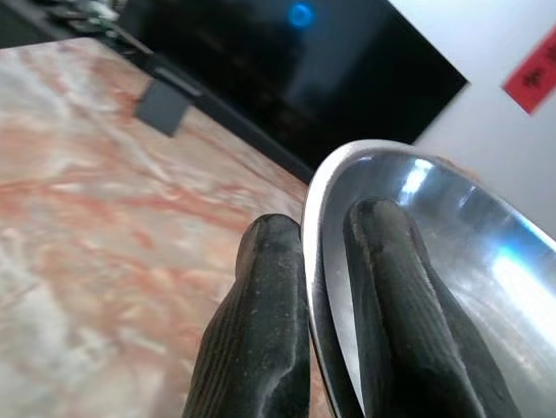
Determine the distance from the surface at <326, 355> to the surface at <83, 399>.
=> ~21.8 cm.
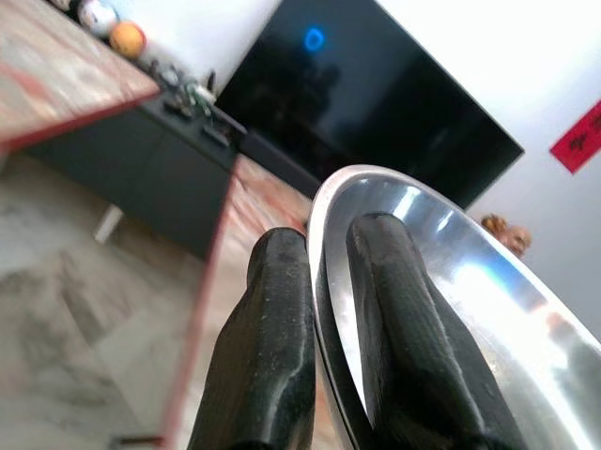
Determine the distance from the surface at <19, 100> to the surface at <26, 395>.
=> ~74.3 cm.
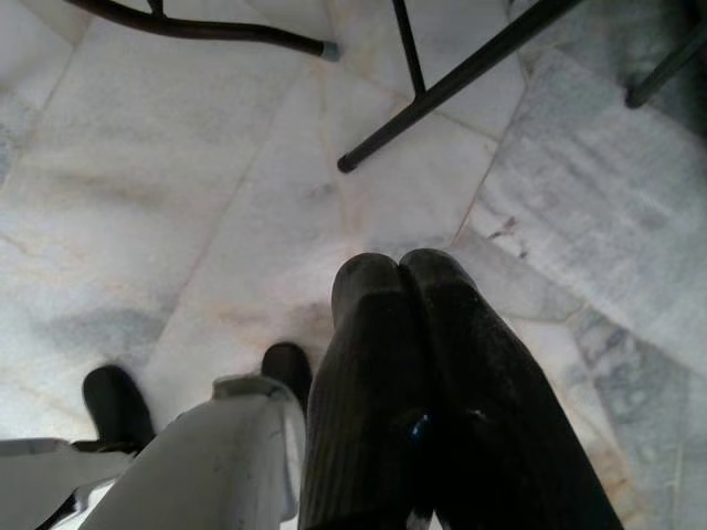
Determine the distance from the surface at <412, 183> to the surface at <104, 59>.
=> ~49.2 cm.
